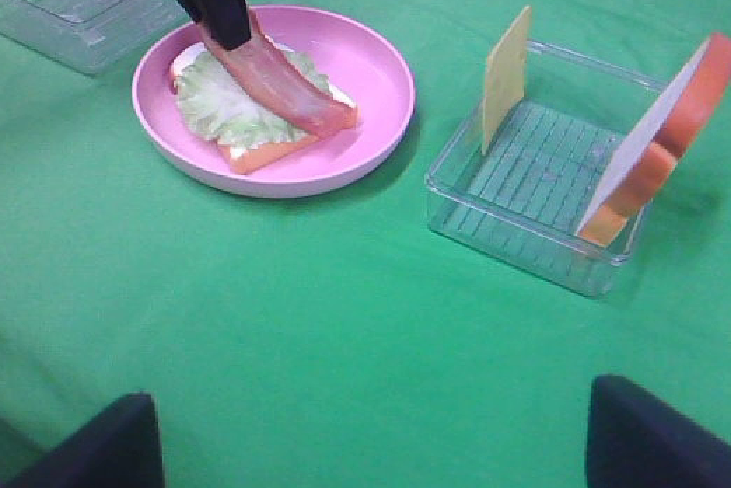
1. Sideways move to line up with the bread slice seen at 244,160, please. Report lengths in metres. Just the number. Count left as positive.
0.074
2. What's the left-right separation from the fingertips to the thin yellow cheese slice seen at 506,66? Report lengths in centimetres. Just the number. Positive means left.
-11.3
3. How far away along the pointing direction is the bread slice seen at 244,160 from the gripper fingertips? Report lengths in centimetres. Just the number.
37.1
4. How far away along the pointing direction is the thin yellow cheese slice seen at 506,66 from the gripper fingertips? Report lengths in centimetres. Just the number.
42.6
